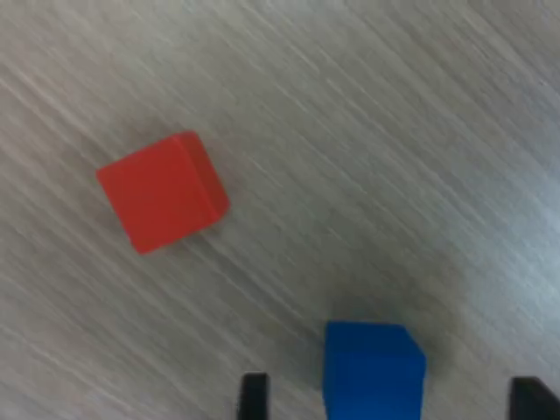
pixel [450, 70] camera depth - 16.1 cm.
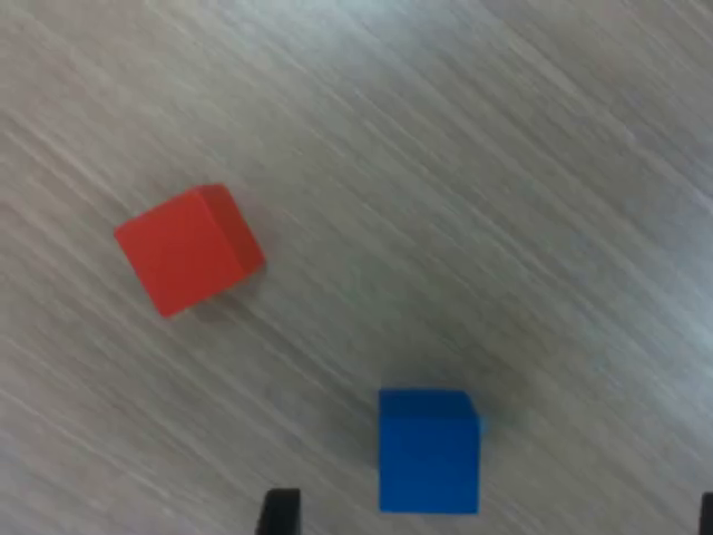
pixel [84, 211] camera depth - 19.5 cm.
